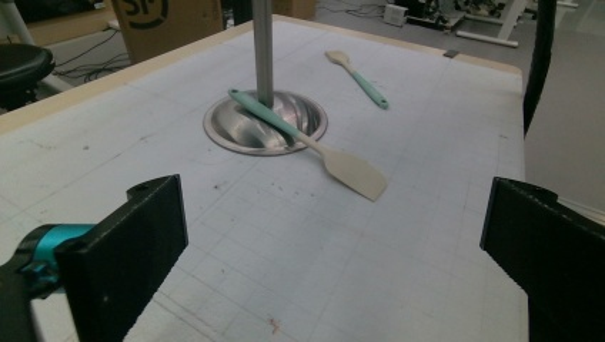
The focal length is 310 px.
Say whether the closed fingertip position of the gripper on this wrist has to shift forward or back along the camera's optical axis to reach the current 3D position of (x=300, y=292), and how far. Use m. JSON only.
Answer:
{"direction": "forward", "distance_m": 0.100}

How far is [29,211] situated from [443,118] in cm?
44.9

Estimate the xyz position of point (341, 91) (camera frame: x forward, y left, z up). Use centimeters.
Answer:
(44.8, -5.6, 11.5)

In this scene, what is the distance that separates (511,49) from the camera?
2.730m

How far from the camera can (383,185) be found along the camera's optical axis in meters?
0.299

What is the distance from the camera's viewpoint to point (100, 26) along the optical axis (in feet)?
7.389

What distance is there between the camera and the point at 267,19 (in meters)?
0.301

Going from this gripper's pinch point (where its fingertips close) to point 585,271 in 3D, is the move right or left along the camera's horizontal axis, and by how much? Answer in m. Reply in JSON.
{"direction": "right", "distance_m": 0.043}

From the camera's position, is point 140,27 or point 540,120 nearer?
point 140,27

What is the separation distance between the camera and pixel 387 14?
305.3 cm

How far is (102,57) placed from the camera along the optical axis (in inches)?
79.06

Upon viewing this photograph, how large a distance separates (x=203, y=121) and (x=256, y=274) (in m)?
0.209

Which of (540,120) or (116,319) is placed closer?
(116,319)

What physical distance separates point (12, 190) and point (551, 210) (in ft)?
1.213

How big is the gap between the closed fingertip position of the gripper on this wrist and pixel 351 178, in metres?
0.190

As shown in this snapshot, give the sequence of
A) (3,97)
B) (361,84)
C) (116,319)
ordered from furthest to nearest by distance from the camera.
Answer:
(3,97), (361,84), (116,319)

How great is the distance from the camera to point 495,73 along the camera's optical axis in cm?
54.1

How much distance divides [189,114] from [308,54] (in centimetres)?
26.5

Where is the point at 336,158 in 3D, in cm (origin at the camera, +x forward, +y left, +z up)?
(31.3, -3.3, 1.2)

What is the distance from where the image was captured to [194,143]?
1.099ft

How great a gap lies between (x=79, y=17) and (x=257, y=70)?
8.128ft

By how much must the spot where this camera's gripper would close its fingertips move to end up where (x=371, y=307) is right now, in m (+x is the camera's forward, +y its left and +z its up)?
(0.095, -0.037, -0.085)

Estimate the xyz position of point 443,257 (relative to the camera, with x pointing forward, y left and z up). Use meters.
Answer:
(0.242, -0.110, -0.068)

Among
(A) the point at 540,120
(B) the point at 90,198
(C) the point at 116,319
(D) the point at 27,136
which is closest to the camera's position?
(C) the point at 116,319

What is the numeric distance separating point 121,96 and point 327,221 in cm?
32.7

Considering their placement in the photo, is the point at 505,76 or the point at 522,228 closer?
the point at 522,228

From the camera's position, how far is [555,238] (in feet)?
0.208
